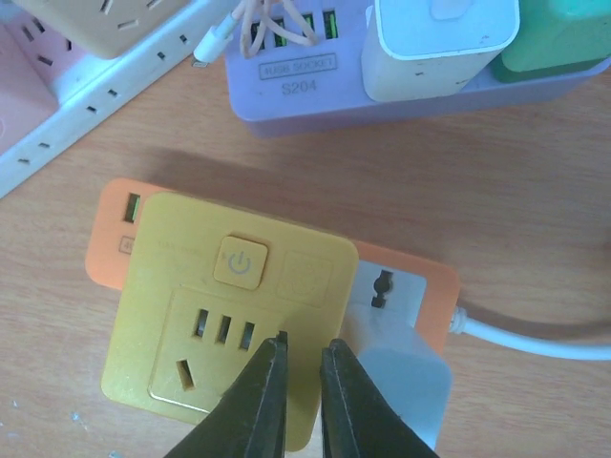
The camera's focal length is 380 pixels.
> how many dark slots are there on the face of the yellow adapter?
four
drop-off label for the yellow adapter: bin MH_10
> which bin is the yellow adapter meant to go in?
bin MH_10
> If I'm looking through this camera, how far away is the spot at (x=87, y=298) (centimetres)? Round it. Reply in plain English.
Looks like 19 centimeters.
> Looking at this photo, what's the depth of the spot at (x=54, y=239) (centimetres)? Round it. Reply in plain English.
19 centimeters from the camera.
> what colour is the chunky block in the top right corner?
green
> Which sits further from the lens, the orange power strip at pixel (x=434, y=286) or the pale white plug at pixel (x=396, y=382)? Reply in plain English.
I'd go with the orange power strip.
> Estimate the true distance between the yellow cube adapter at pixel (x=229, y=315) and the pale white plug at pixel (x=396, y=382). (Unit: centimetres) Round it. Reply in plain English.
5 centimeters
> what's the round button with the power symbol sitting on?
the button is square, not round, and it's on the yellow adapter
